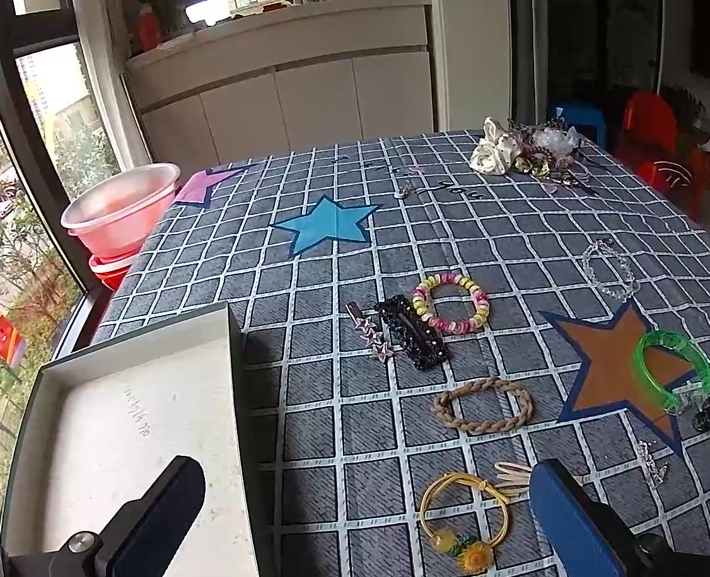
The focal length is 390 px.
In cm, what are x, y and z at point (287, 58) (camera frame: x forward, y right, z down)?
(122.7, -24.3, -84.3)

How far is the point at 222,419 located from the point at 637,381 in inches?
11.97

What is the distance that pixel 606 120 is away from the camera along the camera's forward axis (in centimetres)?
137.9

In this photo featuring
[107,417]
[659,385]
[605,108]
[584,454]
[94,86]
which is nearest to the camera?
[584,454]

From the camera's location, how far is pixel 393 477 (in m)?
0.206

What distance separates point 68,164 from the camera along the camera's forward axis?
105.2 cm

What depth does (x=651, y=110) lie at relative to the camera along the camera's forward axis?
124.8 centimetres

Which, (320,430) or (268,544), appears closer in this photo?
(268,544)

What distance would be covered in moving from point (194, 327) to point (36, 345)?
960 mm

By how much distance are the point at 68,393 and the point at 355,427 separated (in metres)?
0.279

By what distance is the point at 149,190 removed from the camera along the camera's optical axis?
3.725 ft

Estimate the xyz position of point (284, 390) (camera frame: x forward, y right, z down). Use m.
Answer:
(0.266, -0.050, 0.072)

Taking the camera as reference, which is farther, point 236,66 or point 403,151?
point 236,66

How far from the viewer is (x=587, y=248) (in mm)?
348

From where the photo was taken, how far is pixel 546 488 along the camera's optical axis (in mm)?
85

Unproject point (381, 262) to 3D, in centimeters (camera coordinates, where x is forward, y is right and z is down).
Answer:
(36.4, 2.5, -2.5)

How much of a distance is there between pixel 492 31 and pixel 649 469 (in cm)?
142.1

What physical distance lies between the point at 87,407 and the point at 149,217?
823mm

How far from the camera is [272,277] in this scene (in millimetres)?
373

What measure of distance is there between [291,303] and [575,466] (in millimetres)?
258

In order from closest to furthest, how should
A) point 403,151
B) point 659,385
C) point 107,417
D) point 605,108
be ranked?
point 659,385, point 107,417, point 403,151, point 605,108

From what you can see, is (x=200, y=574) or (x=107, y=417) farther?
(x=107, y=417)

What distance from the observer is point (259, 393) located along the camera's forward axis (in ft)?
0.877
